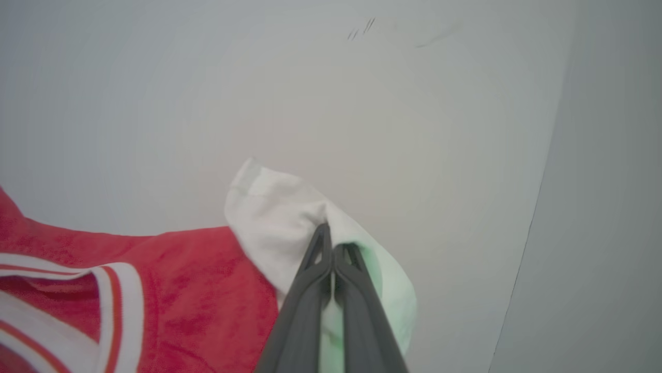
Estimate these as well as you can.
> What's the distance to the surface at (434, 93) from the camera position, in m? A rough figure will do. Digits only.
0.29
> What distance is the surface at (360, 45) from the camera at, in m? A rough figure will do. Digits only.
0.30
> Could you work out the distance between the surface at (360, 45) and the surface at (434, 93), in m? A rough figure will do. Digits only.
0.10
